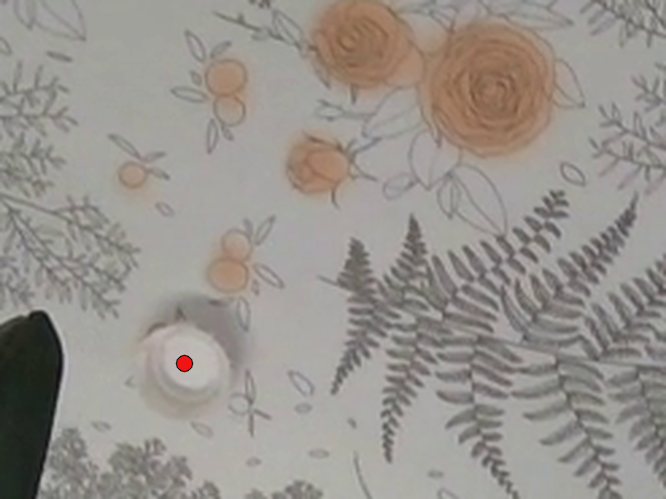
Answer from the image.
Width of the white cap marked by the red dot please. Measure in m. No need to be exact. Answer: 0.03
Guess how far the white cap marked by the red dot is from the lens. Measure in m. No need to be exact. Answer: 0.34
